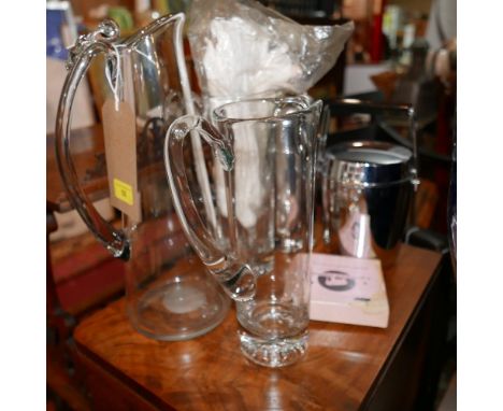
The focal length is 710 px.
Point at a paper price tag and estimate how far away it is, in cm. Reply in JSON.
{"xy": [121, 157], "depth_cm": 79.1}
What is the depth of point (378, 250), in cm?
91.4
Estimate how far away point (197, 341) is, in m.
0.814
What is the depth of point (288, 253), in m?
0.833
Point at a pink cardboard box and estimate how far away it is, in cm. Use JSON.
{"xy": [348, 291], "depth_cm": 83.9}
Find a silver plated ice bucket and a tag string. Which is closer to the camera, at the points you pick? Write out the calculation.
Silver plated ice bucket: at (367, 197), depth: about 89.0 cm
Tag string: at (117, 76), depth: about 77.5 cm
Comparison: 77.5 < 89.0
Answer: tag string
